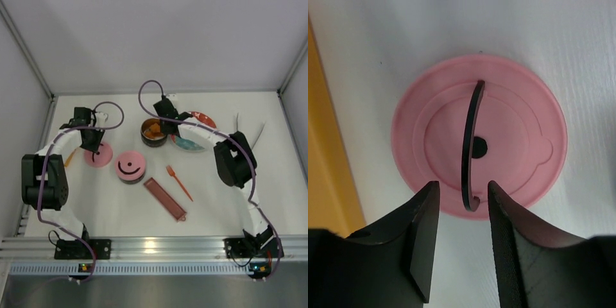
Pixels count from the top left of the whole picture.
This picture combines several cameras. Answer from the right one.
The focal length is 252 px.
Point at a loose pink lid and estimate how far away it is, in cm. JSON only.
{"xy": [522, 128], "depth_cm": 16.6}
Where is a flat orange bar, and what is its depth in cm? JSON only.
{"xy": [308, 128], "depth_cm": 17.6}
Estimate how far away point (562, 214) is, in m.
0.206
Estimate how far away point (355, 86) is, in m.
0.187
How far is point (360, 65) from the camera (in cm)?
18.0
